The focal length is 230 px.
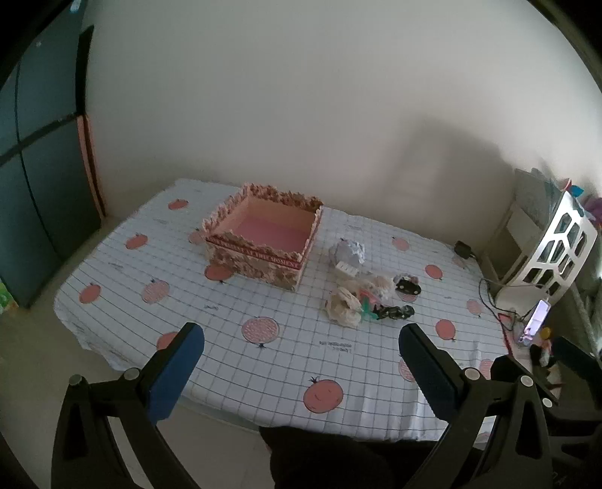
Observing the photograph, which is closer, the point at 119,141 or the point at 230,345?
the point at 230,345

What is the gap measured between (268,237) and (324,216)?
218mm

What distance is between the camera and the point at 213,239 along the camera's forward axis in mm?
460

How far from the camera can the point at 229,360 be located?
364mm

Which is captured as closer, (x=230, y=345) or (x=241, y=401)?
(x=241, y=401)

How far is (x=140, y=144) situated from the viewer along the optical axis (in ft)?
2.391

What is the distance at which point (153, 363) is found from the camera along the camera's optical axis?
68mm

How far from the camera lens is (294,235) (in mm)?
621

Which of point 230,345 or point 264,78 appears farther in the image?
point 264,78

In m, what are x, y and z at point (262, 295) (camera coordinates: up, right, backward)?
(-0.077, -0.076, -0.476)

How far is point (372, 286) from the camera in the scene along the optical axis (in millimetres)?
463

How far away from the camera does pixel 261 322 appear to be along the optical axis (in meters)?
0.429

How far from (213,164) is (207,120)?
177 millimetres

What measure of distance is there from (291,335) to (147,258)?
0.400 metres

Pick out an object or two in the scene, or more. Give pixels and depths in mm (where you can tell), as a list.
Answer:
- dark cabinet [38,188]
- checked tablecloth [301,357]: 389 mm
- lit phone [536,320]
- pink open box [263,241]
- black charger [463,249]: 700 mm

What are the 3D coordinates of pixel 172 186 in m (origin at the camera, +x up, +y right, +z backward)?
(0.269, -0.477, -0.745)

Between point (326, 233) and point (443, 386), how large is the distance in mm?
609

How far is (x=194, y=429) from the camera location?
2.229 feet
